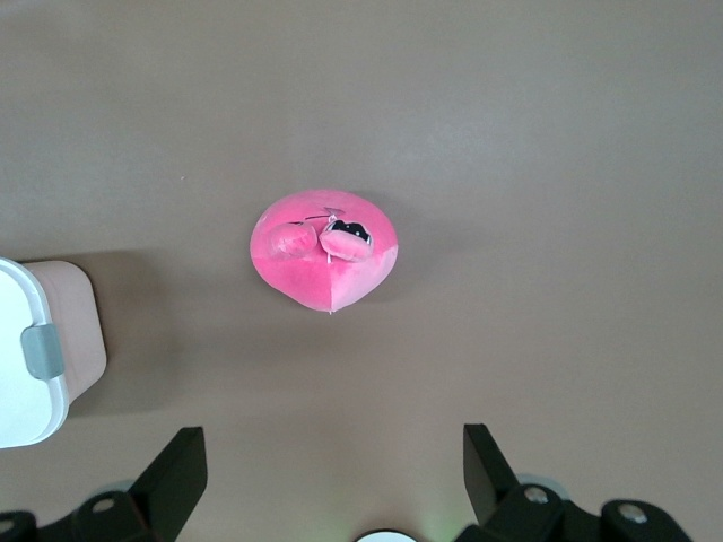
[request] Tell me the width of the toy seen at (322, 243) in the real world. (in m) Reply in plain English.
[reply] The toy seen at (322, 243) has a width of 0.168 m.
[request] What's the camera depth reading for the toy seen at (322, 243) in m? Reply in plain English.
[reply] The z-distance from the camera to the toy seen at (322, 243) is 0.468 m.
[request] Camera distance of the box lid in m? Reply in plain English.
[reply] The box lid has a depth from the camera of 0.523 m.
